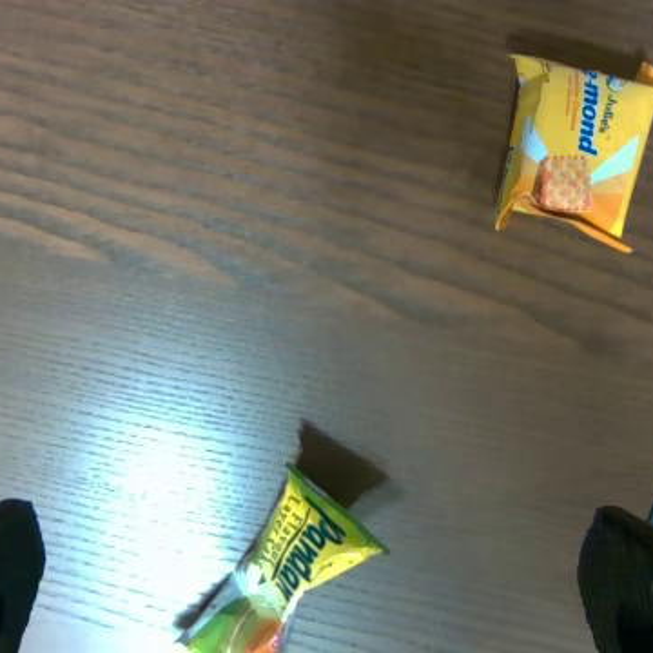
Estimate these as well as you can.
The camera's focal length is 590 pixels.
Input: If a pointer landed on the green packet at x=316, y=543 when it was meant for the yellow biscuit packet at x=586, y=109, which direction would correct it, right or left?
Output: right
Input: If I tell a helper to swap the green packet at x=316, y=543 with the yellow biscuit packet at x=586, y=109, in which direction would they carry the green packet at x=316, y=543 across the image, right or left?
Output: right
